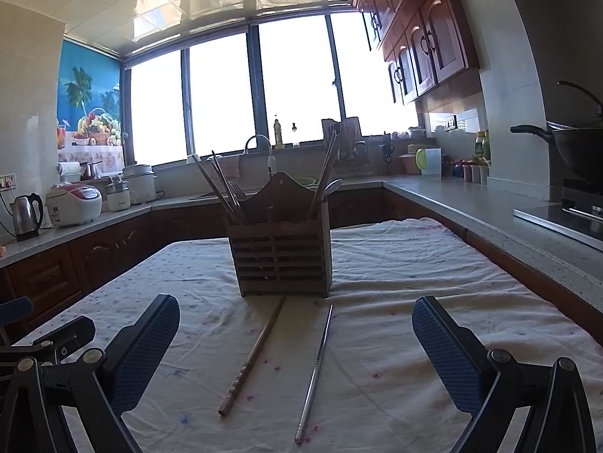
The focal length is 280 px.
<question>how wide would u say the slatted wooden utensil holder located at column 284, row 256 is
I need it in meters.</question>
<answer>Approximately 0.15 meters</answer>
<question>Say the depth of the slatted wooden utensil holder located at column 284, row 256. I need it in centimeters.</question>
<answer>Approximately 41 centimeters</answer>
